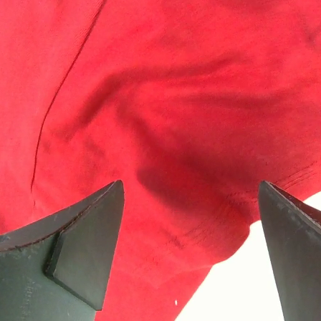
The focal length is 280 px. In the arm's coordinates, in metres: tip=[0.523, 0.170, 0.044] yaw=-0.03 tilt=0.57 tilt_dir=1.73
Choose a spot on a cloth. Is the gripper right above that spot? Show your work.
Cloth: at (172, 84)
Where the gripper would land: (195, 172)
Gap right in the picture ≈ -0.013 m
Gap up in the picture ≈ 0.052 m
Picture right, in the arm's axes = (cos(yaw), sin(yaw)) = (cos(-0.03), sin(-0.03)) = (1.000, -0.030)
Picture up, in the arm's axes = (-sin(yaw), cos(yaw)) = (0.030, 1.000)
Move = gap right × picture right + gap up × picture up = -0.013 × (1.000, -0.030) + 0.052 × (0.030, 1.000) = (-0.011, 0.052) m
Target = tip + move = (0.523, 0.170) + (-0.011, 0.052) = (0.512, 0.222) m
Length of the move = √((-0.011)² + 0.052²) = 0.053 m
Lined up (within 0.02 m)? 0.053 ≥ 0.02, so no
